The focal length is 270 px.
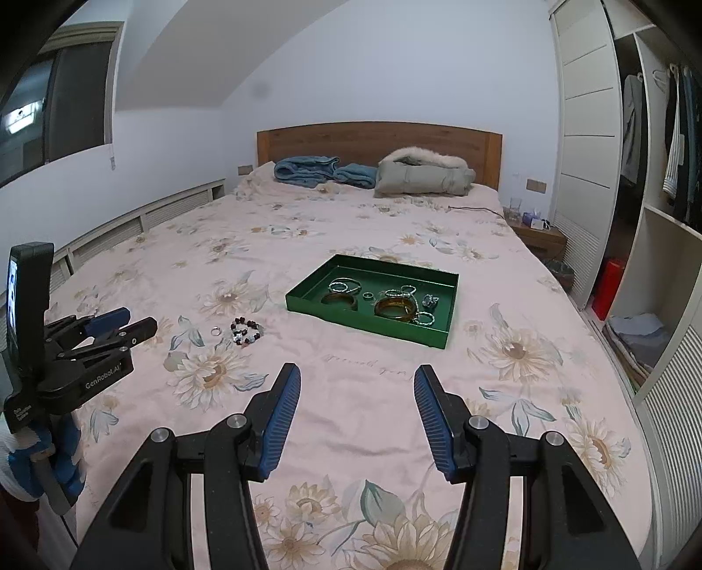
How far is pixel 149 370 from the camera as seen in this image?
0.340 meters

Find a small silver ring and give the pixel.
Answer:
[215,331]

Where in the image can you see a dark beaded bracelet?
(246,332)

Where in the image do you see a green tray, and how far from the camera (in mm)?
[307,303], 479 mm

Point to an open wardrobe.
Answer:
[649, 211]

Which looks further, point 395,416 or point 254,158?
point 254,158

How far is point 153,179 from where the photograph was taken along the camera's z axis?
1.404m

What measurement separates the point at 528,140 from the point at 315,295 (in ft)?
6.266

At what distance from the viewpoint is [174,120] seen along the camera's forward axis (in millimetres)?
1380

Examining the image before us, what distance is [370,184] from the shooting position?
1.527 meters

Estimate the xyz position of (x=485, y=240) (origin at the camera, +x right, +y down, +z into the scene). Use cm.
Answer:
(45.4, -20.6, 87.2)

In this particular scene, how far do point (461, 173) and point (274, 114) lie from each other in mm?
1539

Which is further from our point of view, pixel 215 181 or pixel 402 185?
pixel 215 181

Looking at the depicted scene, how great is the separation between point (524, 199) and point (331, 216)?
1.504 metres

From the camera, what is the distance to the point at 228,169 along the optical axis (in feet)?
6.845

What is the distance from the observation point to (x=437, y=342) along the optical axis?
408 millimetres

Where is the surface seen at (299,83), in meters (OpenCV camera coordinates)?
(-0.447, -1.673, 1.568)

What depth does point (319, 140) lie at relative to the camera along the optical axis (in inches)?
69.08

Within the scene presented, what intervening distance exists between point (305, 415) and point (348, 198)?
1299 millimetres

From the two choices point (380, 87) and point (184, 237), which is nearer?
point (184, 237)

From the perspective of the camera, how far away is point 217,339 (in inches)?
16.71
